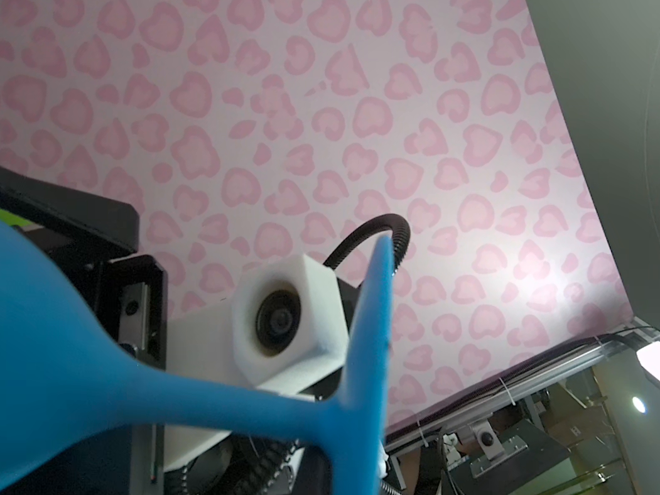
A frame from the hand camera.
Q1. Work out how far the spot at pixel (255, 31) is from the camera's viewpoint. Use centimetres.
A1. I'd say 68.8 cm.

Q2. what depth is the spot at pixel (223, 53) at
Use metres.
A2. Roughly 0.696 m.

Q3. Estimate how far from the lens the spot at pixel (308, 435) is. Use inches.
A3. Estimated at 3.3 in.

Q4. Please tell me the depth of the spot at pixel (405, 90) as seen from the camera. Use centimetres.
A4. Around 72.6 cm.

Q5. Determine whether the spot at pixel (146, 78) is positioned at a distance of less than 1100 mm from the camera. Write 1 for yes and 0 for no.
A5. 1

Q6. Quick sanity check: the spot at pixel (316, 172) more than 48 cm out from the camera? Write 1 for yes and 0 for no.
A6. 1

